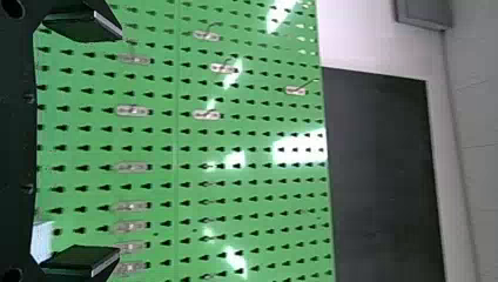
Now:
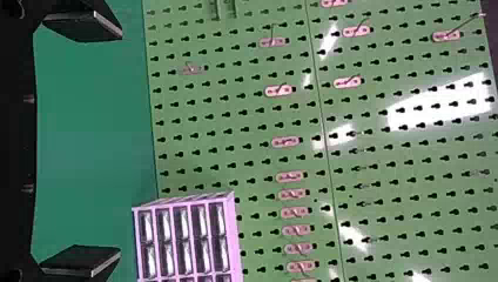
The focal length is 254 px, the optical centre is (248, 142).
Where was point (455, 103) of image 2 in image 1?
[296, 150]
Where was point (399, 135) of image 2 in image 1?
[248, 172]
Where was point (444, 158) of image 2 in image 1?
[283, 196]
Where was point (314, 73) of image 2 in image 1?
[175, 100]
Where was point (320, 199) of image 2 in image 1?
[161, 233]
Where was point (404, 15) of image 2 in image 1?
[265, 65]
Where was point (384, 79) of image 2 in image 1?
[241, 118]
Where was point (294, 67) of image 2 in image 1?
[154, 90]
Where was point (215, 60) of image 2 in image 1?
[61, 63]
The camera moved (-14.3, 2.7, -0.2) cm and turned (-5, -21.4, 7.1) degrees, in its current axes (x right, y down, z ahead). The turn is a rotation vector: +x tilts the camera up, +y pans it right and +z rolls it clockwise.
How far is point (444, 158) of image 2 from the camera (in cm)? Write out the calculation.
Match in image 1: (283, 196)
Lens distortion: small
Corrected for the turn = (283, 196) rotated by (5, 21.4, -7.1) degrees = (395, 167)
Shift in x = 395 - 444 = -49 px
Pixels from centre = 395 - 248 = 147 px
Depth = (focal length * move right - pixels from centre * move ahead) / shift = (254 * (-14.3) - 147 * (-0.2)) / (-49) = (-3632.2 - (-29.4)) / (-49) = -3602.8 / (-49) = 73.5 cm
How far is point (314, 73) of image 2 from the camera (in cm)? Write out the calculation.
Match in image 1: (175, 100)
Lens distortion: small
Corrected for the turn = (175, 100) rotated by (5, 21.4, -7.1) degrees = (265, 82)
Shift in x = 265 - 314 = -49 px
Pixels from centre = 265 - 248 = 17 px
Depth = (focal length * move right - pixels from centre * move ahead) / shift = (254 * (-14.3) - 17 * (-0.2)) / (-49) = (-3632.2 - (-3.4)) / (-49) = -3628.8 / (-49) = 74.1 cm
